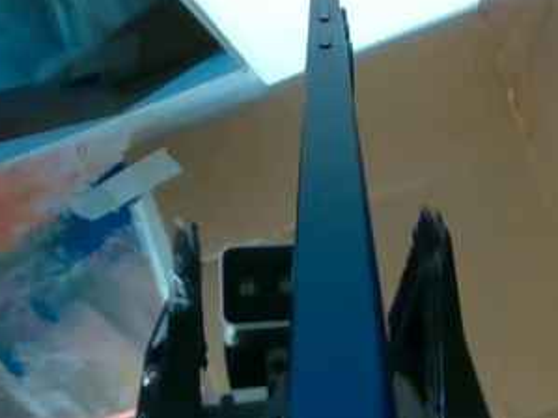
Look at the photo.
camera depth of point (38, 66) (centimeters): 85.4
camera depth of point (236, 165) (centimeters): 94.3
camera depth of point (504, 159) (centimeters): 88.5
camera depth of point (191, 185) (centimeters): 94.9
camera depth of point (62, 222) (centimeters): 96.8
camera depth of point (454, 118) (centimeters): 90.0
